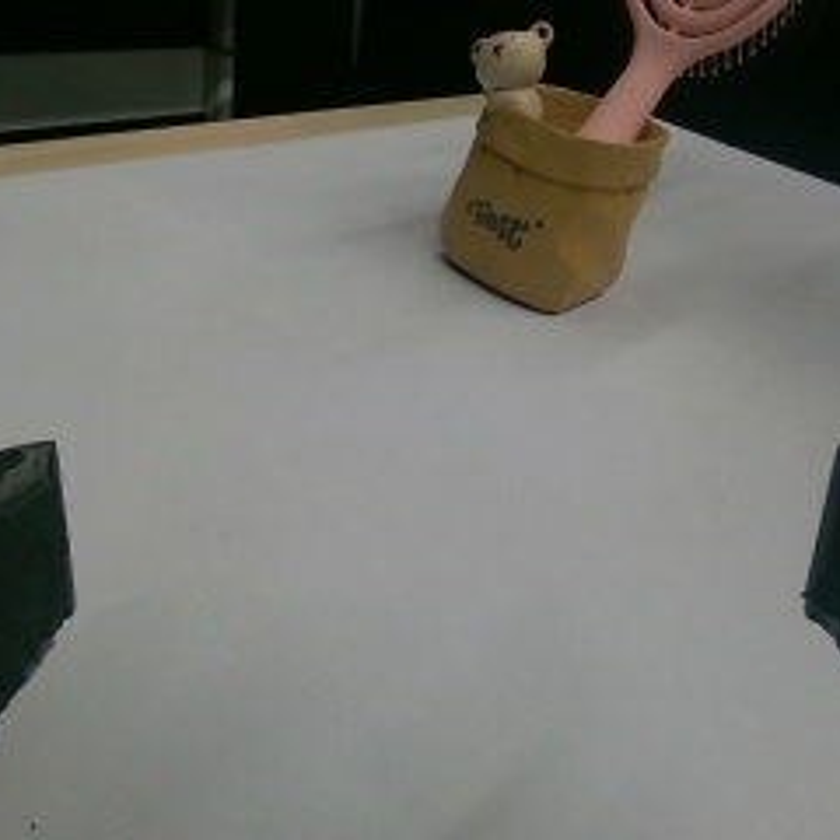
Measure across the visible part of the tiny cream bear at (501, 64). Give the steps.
Physical span ≈ 2.8 cm
Edge pixels: (475, 61), (544, 70)
Span in pixels = √((544 − 475)² + (70 − 61)²) = 70 px
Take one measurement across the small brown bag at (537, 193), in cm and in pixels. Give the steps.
Physical span ≈ 7.3 cm
Edge pixels: (468, 166), (628, 229)
Span in pixels = √((628 − 468)² + (229 − 166)²) = 172 px
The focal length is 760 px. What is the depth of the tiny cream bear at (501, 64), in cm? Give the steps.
Distance = focal length × physical span / span in pixels = 760 × 2.8 / 70 = 30.4 cm
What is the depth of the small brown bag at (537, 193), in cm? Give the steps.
Distance = focal length × physical span / span in pixels = 760 × 7.3 / 172 = 32.3 cm
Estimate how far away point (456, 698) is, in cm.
17.7
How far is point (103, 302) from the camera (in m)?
0.291
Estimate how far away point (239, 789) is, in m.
0.153
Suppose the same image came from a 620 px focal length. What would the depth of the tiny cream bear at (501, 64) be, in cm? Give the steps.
Distance = focal length × physical span / span in pixels = 620 × 2.8 / 70 = 24.8 cm
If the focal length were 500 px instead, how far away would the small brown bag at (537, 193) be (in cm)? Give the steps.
Distance = focal length × physical span / span in pixels = 500 × 7.3 / 172 = 21.2 cm
